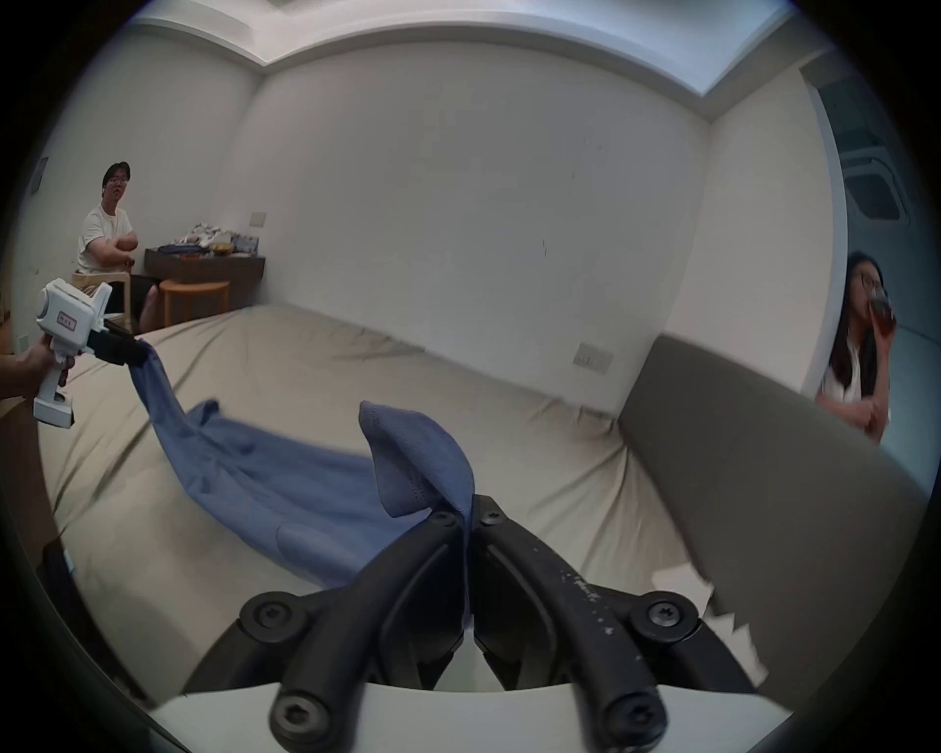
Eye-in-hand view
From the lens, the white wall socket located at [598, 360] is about 1.23 m away.
